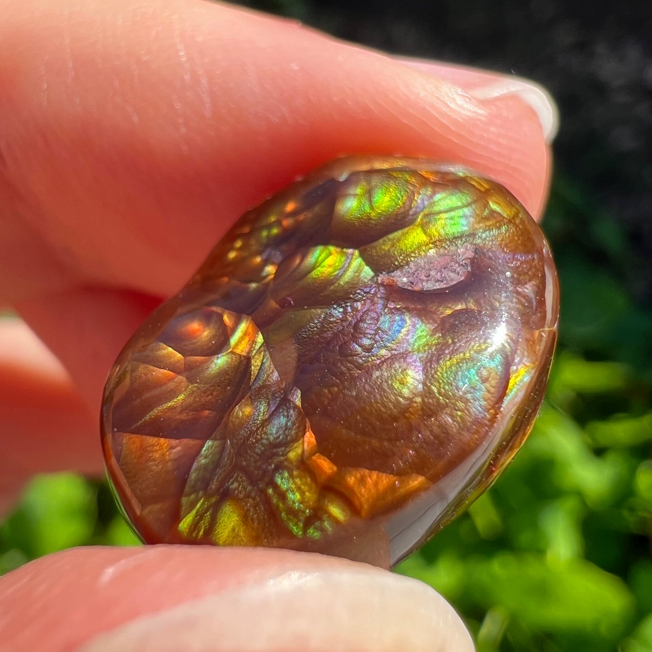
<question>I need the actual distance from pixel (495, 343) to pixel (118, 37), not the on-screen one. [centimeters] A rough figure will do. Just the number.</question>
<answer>3</answer>
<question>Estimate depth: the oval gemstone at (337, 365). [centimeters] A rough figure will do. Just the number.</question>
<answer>5</answer>
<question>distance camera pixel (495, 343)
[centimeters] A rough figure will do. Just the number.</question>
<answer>5</answer>
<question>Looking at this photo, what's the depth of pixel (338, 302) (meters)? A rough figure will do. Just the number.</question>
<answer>0.05</answer>
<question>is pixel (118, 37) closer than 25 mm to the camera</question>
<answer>no</answer>
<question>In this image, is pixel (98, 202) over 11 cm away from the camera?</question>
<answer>no</answer>
